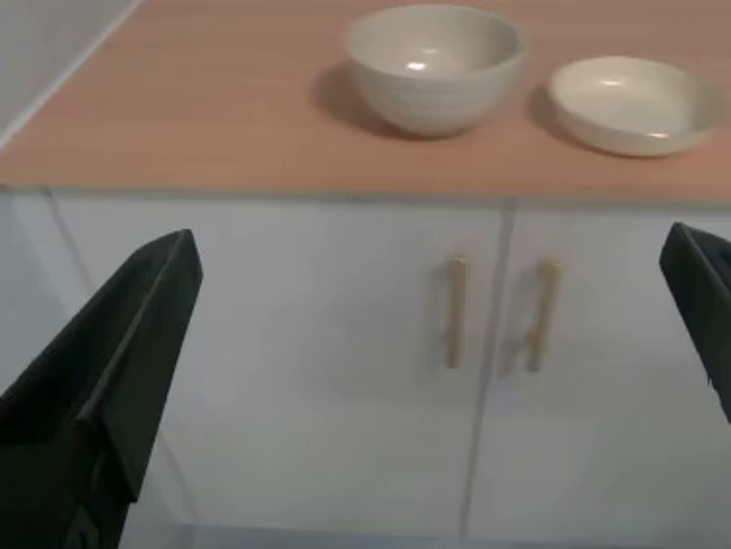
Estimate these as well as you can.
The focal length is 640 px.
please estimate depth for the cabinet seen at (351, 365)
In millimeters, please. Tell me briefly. Somewhere near 579 millimetres.
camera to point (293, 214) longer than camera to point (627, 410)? Nope.
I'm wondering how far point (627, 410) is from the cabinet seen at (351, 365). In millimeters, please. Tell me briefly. Roughly 265 millimetres in a straight line.
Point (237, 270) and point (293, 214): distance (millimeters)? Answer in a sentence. They're about 77 millimetres apart.
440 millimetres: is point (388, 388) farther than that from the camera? Yep.
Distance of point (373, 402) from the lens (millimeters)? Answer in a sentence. I'd say 612 millimetres.
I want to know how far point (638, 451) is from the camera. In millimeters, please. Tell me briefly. About 632 millimetres from the camera.
